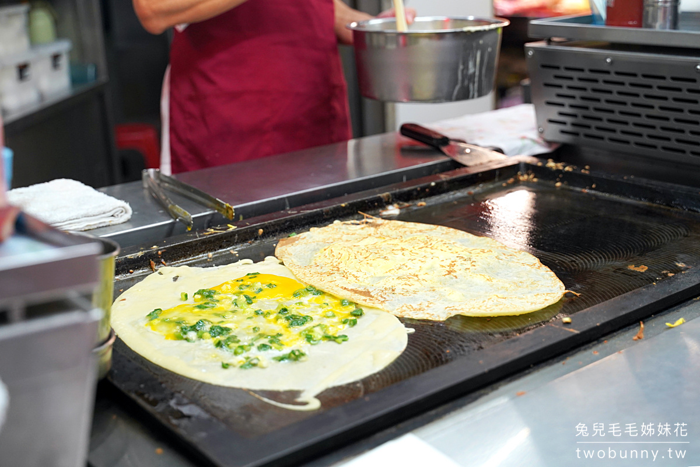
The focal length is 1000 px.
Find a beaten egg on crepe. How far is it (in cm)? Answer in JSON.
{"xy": [254, 330], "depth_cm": 100.7}
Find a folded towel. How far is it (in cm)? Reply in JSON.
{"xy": [499, 130], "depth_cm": 158.3}
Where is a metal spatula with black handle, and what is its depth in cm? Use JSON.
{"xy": [451, 146], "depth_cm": 147.1}
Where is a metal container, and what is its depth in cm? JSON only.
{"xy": [427, 58], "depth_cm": 132.6}
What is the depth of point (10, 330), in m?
0.72
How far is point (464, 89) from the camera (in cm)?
136.1
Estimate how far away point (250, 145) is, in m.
1.58
